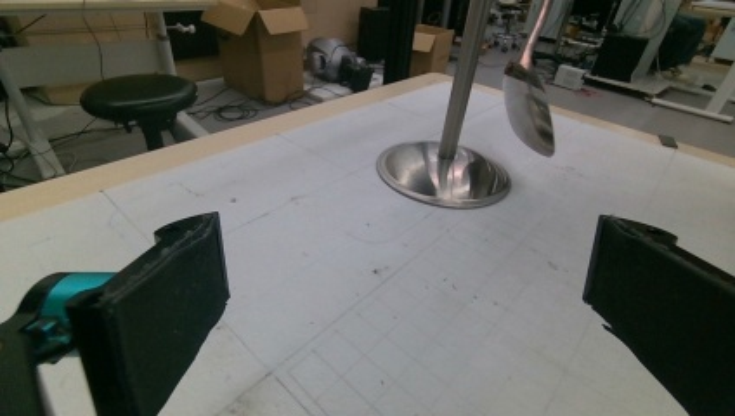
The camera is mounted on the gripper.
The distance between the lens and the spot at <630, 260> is 8 centimetres.
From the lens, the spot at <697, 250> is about 34 centimetres away.
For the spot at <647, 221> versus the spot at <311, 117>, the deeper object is the spot at <311, 117>.
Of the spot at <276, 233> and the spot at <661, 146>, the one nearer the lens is the spot at <276, 233>.
